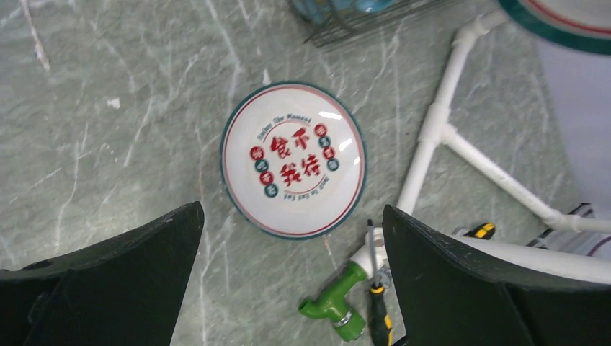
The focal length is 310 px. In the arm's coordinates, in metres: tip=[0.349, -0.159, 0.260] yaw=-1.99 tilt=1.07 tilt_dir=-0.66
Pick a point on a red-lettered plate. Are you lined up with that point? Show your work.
Red-lettered plate: at (291, 143)
Spot straight below the gripper: (218, 213)
Error right in the picture ≈ 0.088 m
Error up in the picture ≈ 0.093 m
Picture right, in the arm's axes = (cos(yaw), sin(yaw)) = (cos(-1.99), sin(-1.99)) = (-0.407, -0.913)
Picture up, in the arm's axes = (-sin(yaw), cos(yaw)) = (0.913, -0.407)
Move = error right × picture right + error up × picture up = 0.088 × (-0.407, -0.913) + 0.093 × (0.913, -0.407) = (0.049, -0.118) m
Goal = tip + move = (0.349, -0.159) + (0.049, -0.118) = (0.398, -0.277) m
Distance to move = √(0.049² + (-0.118)²) = 0.128 m
Lined up (within 0.02 m)? 0.128 ≥ 0.02, so no
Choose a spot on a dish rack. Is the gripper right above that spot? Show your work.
Dish rack: at (336, 19)
Spot straight below the gripper: (218, 213)
Error right in the picture ≈ 0.131 m
Error up in the picture ≈ 0.257 m
Picture right, in the arm's axes = (cos(yaw), sin(yaw)) = (cos(-1.99), sin(-1.99)) = (-0.407, -0.913)
Picture up, in the arm's axes = (-sin(yaw), cos(yaw)) = (0.913, -0.407)
Move = error right × picture right + error up × picture up = 0.131 × (-0.407, -0.913) + 0.257 × (0.913, -0.407) = (0.181, -0.224) m
Goal = tip + move = (0.349, -0.159) + (0.181, -0.224) = (0.530, -0.383) m
Distance to move = √(0.181² + (-0.224)²) = 0.288 m
Lined up (within 0.02 m)? 0.288 ≥ 0.02, so no
